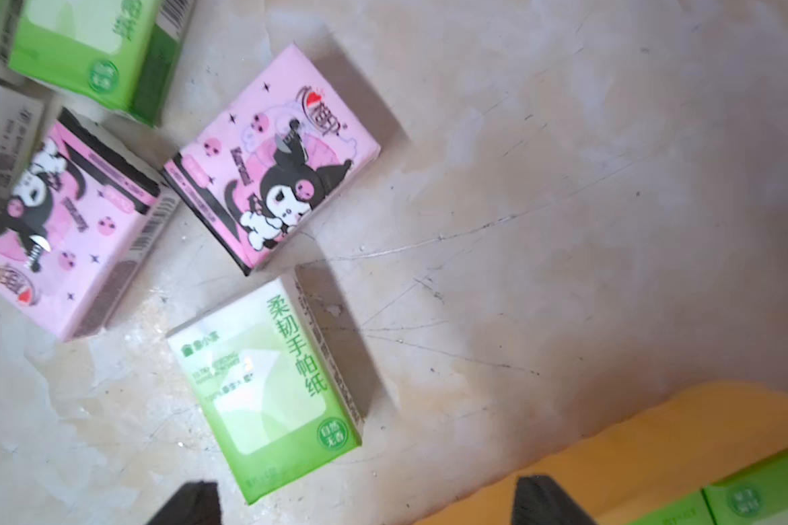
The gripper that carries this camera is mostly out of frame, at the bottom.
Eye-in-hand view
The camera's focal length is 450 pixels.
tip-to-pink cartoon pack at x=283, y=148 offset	Left: 3 centimeters, then up: 4 centimeters, then forward: 12 centimeters
